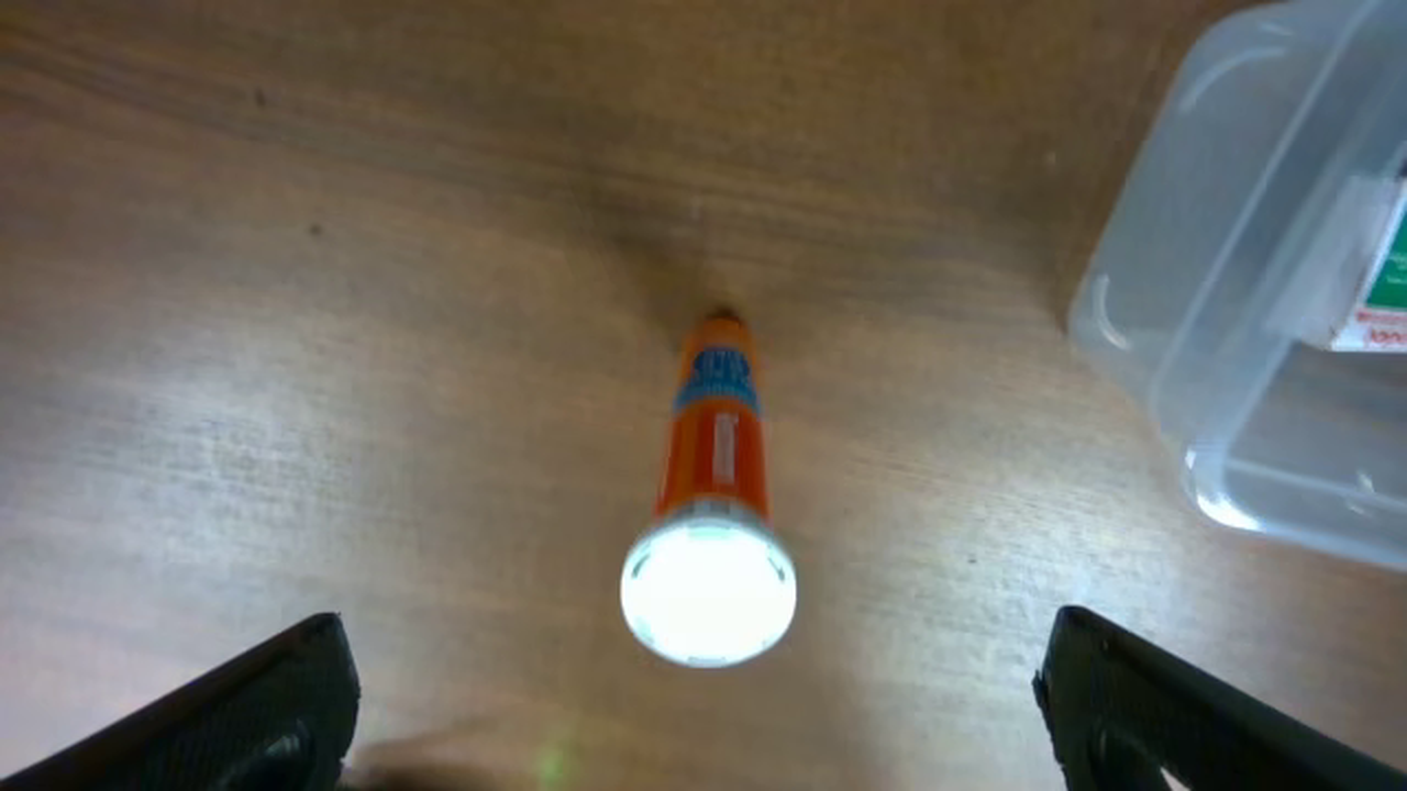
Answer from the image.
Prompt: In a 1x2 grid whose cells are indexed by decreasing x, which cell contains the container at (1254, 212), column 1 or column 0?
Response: column 0

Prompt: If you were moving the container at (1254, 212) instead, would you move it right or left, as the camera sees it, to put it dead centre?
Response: left

